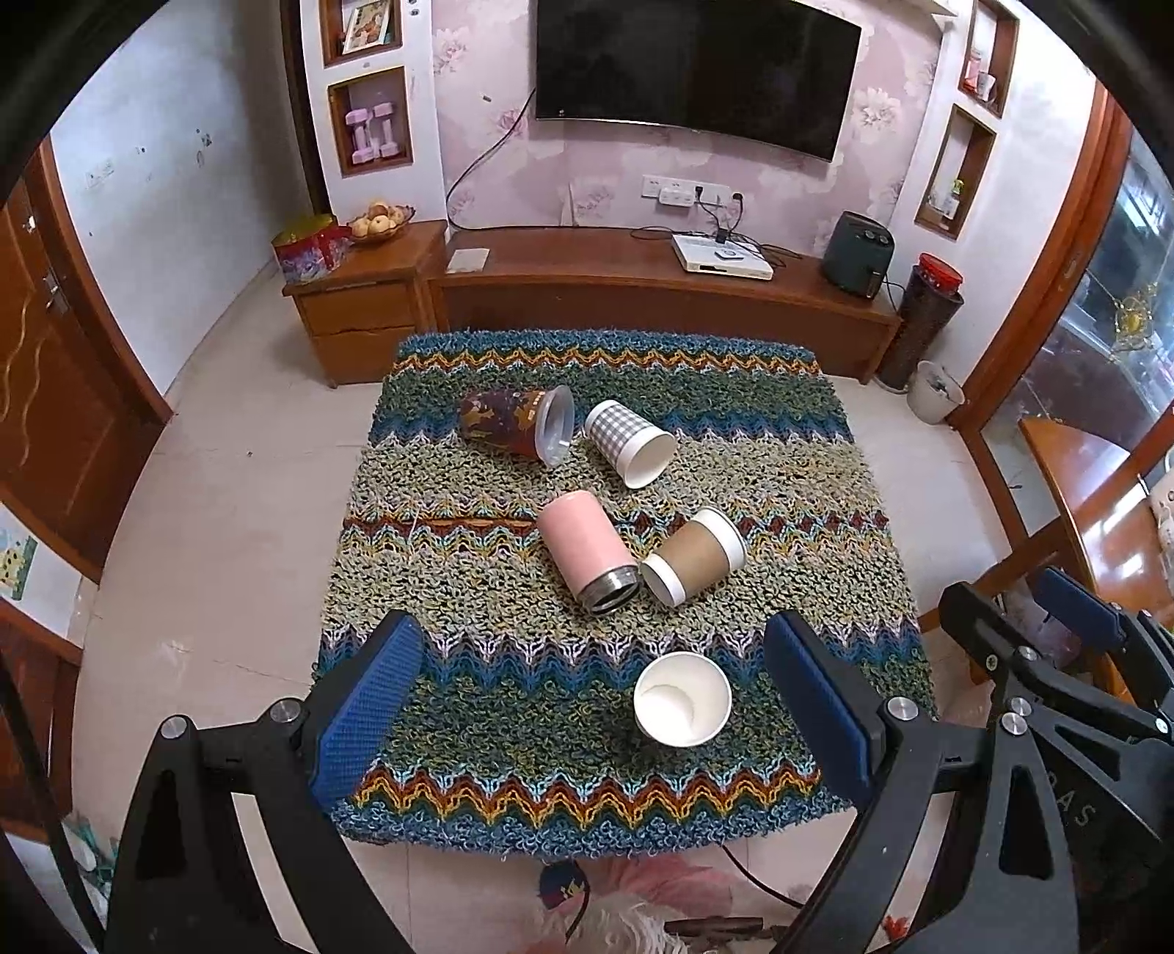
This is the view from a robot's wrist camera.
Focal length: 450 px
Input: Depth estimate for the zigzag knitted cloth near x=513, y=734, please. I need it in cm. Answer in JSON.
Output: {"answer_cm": 34.2}
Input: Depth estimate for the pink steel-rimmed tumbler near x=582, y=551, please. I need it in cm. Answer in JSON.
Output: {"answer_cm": 37.9}
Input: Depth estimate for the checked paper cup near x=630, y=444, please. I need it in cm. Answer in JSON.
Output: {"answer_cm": 44.1}
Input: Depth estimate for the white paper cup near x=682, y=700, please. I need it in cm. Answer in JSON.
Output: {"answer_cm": 30.1}
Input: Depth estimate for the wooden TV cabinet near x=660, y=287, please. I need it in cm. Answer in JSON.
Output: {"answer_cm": 129.6}
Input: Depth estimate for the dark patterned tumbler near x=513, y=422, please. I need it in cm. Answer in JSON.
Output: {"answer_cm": 45.2}
